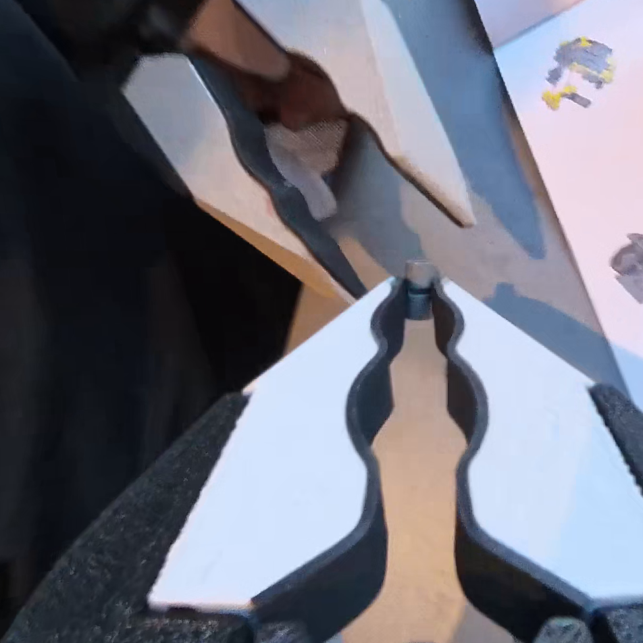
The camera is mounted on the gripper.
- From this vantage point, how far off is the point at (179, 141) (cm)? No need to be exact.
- 18 cm
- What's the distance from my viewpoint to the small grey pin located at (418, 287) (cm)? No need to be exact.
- 14 cm
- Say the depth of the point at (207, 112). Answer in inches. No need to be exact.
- 7 in
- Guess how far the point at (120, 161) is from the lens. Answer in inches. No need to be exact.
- 11 in
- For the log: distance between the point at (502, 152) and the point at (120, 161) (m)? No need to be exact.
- 0.17 m
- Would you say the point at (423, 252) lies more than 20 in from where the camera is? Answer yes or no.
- no
